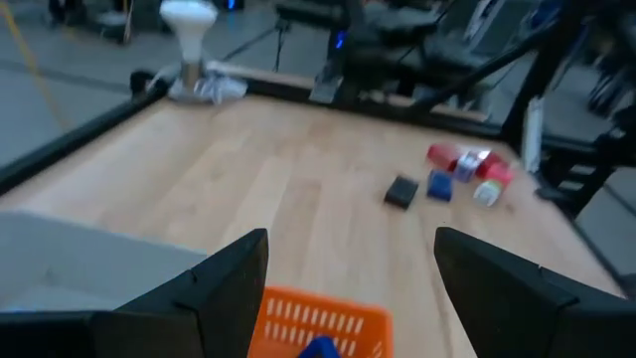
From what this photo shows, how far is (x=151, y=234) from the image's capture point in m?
0.35

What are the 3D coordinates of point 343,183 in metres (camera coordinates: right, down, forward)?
(0.034, 0.002, 0.481)

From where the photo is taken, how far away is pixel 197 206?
394 mm

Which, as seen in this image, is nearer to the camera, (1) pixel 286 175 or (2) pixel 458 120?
(1) pixel 286 175

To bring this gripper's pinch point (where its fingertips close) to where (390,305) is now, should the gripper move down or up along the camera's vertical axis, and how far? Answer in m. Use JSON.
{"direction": "down", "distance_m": 0.103}

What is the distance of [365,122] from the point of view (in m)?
0.68

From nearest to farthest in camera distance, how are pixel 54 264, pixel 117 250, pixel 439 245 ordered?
pixel 439 245
pixel 117 250
pixel 54 264

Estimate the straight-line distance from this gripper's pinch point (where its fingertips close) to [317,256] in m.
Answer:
0.26

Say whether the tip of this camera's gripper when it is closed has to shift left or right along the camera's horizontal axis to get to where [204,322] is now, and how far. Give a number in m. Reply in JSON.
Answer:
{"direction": "left", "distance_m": 0.033}

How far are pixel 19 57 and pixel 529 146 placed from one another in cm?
396.6

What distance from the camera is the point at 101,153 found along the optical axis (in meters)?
0.45

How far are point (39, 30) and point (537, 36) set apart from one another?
4776 mm

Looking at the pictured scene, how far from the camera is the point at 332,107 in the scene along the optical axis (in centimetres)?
70.3

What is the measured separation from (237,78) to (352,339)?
1.940 ft

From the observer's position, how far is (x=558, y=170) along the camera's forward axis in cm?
70.0

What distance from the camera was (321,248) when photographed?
0.37 metres

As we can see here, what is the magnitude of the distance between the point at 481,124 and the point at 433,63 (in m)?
0.25

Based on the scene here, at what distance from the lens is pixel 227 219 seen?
383 millimetres

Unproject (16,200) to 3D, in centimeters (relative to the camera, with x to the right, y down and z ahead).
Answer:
(-34.2, 2.0, 35.8)

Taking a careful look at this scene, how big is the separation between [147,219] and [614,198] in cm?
295.2

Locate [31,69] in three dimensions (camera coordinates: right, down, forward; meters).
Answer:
(-2.429, -0.951, 2.679)

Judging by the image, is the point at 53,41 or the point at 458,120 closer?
the point at 458,120

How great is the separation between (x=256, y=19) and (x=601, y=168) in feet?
17.92

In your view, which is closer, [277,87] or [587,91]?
[277,87]

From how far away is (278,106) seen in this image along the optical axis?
0.68m

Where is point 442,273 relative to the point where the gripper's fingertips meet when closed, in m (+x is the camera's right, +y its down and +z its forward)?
(0.028, 0.010, -0.008)

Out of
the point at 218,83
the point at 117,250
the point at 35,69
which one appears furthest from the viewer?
the point at 35,69
